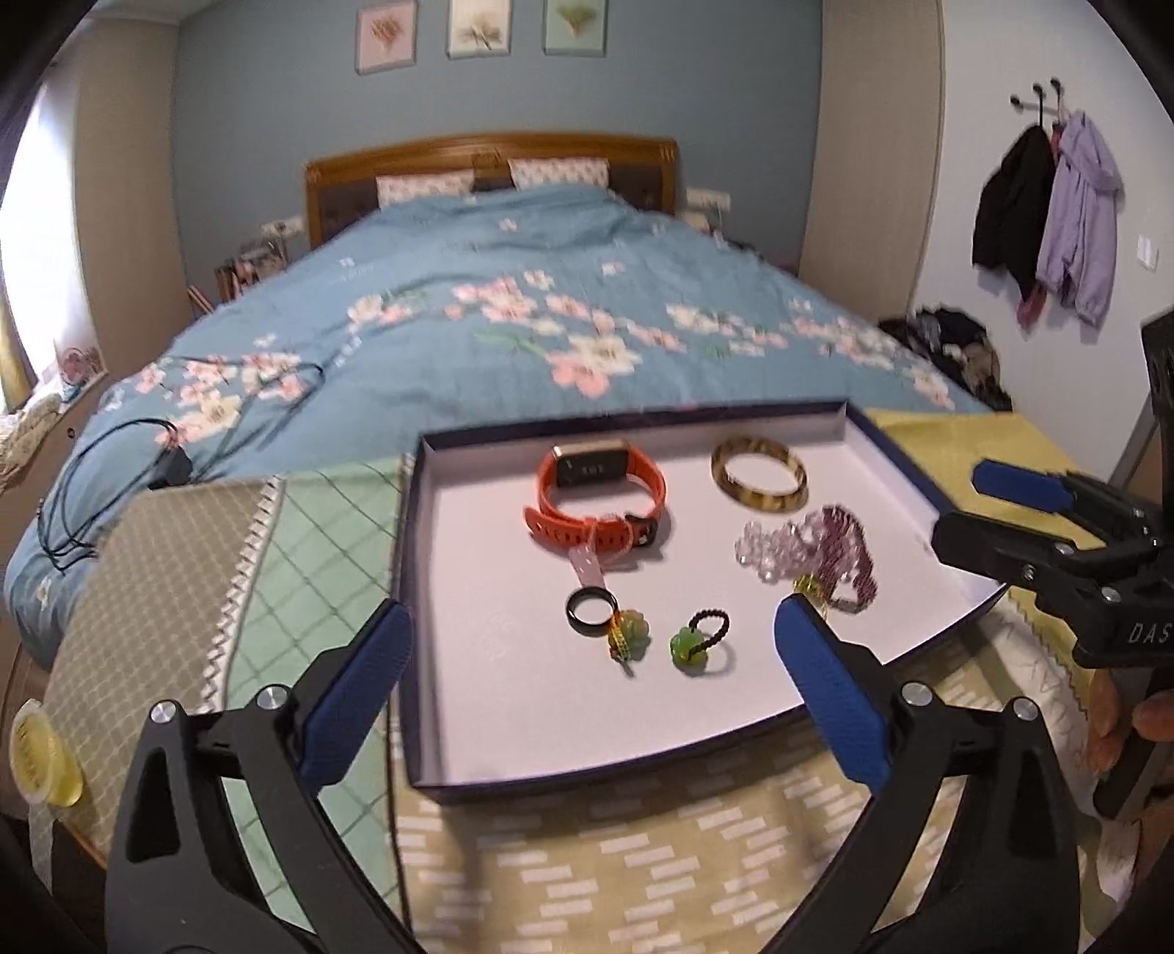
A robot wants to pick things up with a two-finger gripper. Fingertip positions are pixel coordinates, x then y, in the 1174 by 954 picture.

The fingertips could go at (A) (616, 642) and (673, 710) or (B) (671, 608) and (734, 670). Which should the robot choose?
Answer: B

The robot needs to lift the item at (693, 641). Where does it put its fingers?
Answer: [[663, 615], [734, 669]]

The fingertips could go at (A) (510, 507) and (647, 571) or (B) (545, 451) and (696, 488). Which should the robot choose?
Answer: A

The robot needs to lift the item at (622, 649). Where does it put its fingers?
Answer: [[514, 517], [674, 533]]

